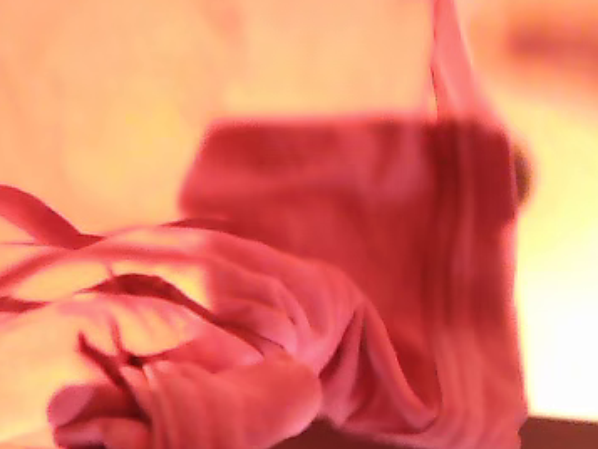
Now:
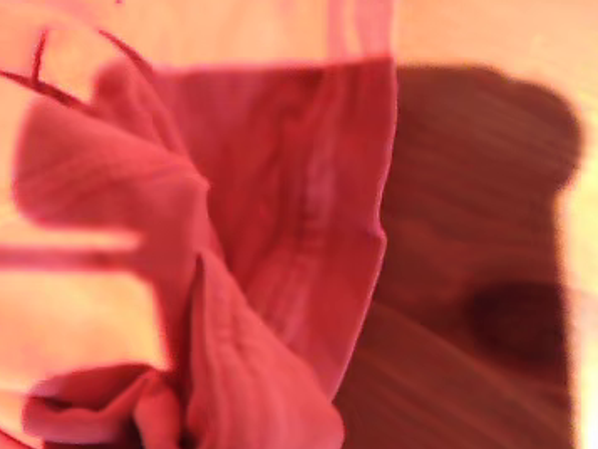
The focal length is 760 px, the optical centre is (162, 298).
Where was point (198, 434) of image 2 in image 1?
moved
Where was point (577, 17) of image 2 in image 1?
out of view
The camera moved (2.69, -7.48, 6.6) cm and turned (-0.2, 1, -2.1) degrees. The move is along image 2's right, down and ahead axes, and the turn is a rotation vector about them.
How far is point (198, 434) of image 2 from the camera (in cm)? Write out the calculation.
Match in image 1: it moved, so can't triangulate
Depth ≈ 10.5 cm
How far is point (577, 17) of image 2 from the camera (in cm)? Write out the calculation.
Match in image 1: out of view, so can't triangulate
Depth ≈ 14.9 cm
